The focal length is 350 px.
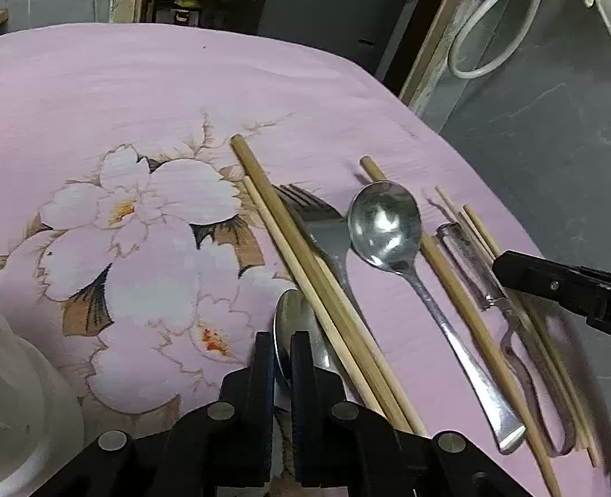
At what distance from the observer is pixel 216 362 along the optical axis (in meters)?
0.114

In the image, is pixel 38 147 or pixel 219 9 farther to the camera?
pixel 219 9

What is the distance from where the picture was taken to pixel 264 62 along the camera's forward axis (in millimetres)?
293

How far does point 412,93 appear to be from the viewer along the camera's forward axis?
0.823 metres

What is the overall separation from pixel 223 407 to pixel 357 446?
0.108 feet

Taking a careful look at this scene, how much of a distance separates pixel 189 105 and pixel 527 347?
0.256 metres

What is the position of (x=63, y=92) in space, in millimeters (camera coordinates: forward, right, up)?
(183, -167, 111)

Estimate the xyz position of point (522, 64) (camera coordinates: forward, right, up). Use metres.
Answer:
(0.622, 0.524, 0.432)

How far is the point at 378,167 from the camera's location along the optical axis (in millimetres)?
230

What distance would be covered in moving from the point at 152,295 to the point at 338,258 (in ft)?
0.273

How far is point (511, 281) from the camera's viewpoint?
0.169 meters

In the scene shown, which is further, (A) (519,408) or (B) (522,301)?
(B) (522,301)

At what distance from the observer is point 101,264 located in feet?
0.400

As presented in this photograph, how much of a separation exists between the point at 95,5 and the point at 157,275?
596 mm

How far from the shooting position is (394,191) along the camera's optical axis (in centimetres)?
17.2

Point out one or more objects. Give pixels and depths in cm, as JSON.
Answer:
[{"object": "steel spoon", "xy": [296, 325], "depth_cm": 13.2}]

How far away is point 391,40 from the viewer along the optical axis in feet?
3.414

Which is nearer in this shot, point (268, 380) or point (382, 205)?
point (268, 380)
